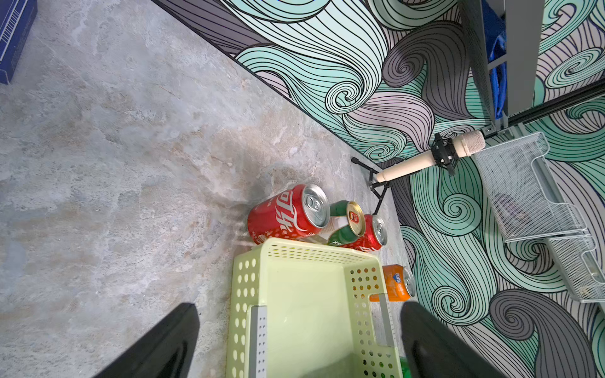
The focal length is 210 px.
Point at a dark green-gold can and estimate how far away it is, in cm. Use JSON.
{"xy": [345, 229], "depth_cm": 32.1}
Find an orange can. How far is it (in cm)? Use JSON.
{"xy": [400, 282], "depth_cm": 40.1}
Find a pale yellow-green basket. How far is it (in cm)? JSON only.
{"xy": [301, 327], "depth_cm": 33.4}
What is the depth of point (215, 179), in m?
0.31
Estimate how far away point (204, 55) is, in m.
0.36
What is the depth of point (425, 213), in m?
0.82
